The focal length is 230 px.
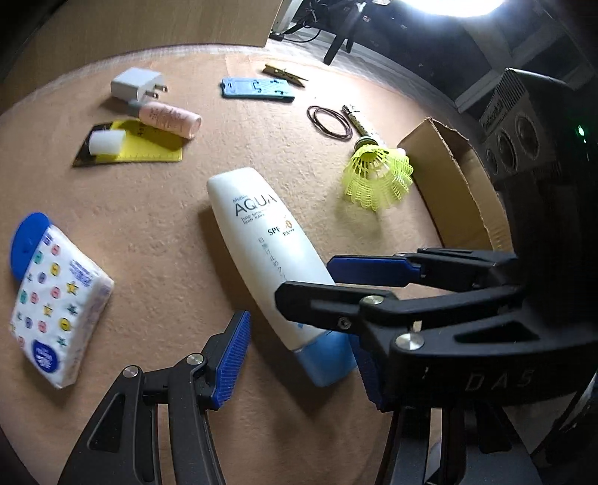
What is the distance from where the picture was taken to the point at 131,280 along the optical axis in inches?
4.65

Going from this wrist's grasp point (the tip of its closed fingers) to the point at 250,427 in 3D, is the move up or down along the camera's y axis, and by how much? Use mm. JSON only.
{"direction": "down", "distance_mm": 79}

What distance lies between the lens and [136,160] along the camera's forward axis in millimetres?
138

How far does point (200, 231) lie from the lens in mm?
146

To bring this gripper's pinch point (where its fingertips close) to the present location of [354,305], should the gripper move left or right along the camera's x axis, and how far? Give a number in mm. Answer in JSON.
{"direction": "right", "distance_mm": 20}

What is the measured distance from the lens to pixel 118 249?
0.119 metres

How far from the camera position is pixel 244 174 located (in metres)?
0.137

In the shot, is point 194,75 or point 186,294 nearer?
point 186,294

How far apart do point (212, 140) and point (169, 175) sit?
5.1 cm

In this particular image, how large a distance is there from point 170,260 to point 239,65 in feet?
0.876

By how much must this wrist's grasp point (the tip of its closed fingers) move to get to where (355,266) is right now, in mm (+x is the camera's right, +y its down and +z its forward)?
(33, -28, 5)

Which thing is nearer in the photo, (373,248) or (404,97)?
(373,248)

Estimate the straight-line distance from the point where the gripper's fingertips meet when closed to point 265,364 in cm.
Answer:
4.3

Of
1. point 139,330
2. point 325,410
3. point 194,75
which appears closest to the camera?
point 139,330

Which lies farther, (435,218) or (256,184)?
(435,218)

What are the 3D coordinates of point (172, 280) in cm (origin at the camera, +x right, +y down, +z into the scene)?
(-8.1, 1.6, 13.0)

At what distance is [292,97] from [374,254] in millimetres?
200

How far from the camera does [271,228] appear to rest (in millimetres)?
127

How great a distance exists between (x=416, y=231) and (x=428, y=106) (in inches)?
19.51

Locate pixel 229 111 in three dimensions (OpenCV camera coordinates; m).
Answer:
(-0.070, -0.141, 0.187)

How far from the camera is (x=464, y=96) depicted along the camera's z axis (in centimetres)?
66.5

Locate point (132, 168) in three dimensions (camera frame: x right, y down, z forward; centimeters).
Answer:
(-13.2, -6.8, 13.6)

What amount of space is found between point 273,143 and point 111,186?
14.6 cm

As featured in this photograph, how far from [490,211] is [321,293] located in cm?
35.3

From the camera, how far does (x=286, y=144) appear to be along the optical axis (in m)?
0.200

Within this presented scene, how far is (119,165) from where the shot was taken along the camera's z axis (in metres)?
0.131

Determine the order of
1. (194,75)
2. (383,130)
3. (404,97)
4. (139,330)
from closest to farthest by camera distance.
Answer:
(139,330), (194,75), (383,130), (404,97)
